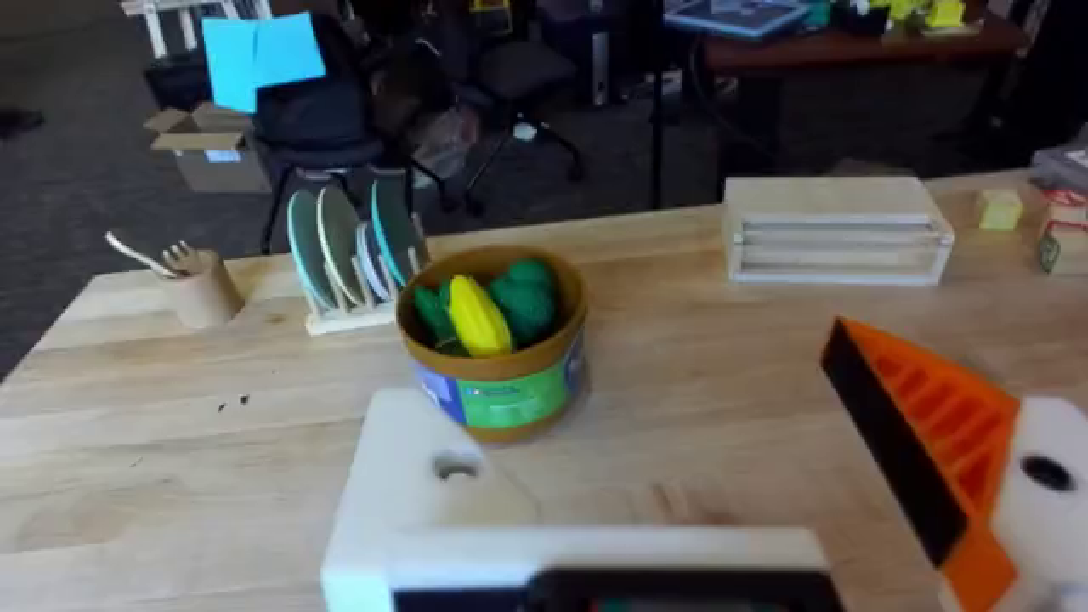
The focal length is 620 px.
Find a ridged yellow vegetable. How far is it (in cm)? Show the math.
Location: (478, 320)
Edges: (455, 326), (497, 308)
Span in the image = √((497 − 455)² + (326 − 308)²) = 46 px
Physical span ≈ 3.2 cm
Depth = focal length × physical span ÷ span in the image = 620 × 3.2 ÷ 46 = 43.1 cm
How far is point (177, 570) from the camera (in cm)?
41.1
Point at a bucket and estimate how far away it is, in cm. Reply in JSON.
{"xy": [504, 393], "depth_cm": 42.0}
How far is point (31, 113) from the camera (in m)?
4.081
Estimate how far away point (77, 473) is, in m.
0.485
